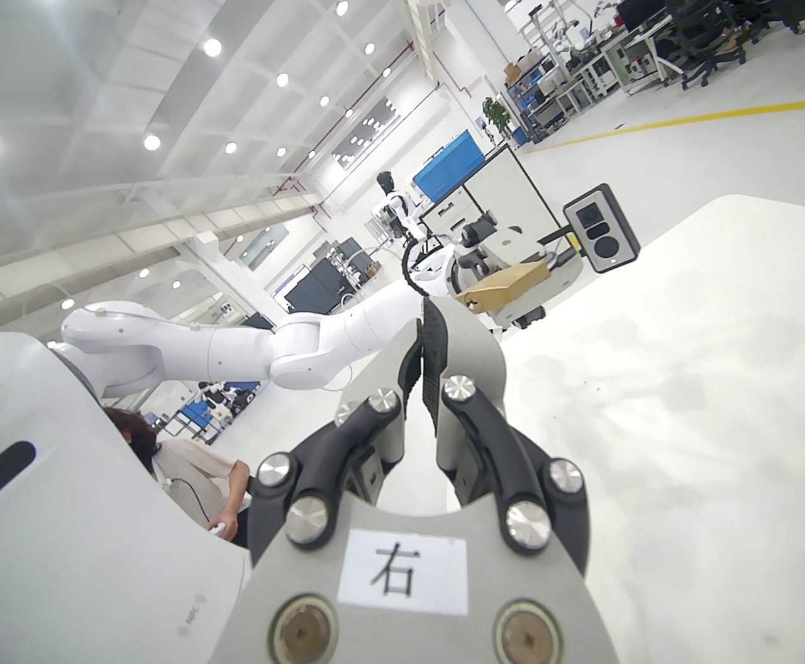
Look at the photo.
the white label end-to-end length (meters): 0.021
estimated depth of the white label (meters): 0.050
